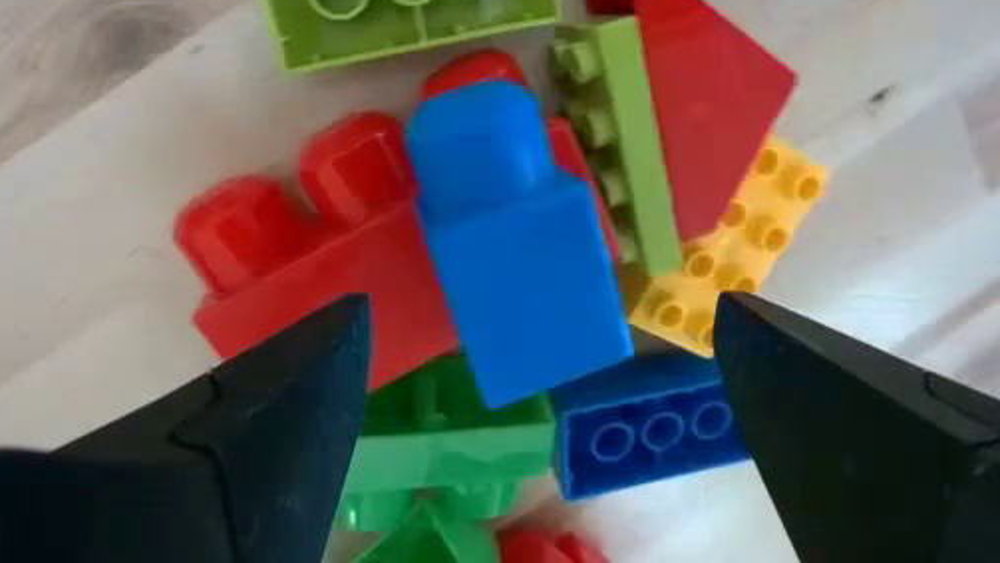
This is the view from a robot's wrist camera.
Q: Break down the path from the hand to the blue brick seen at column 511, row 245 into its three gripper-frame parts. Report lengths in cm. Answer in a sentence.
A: Move 0.7 cm to the left, 0.8 cm up and 1.5 cm forward.
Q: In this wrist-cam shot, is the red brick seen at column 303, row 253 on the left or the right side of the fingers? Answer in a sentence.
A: It's left for the red brick seen at column 303, row 253.
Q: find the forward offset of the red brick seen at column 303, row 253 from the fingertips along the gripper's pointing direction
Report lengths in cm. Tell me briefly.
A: Something like 3.8 cm.
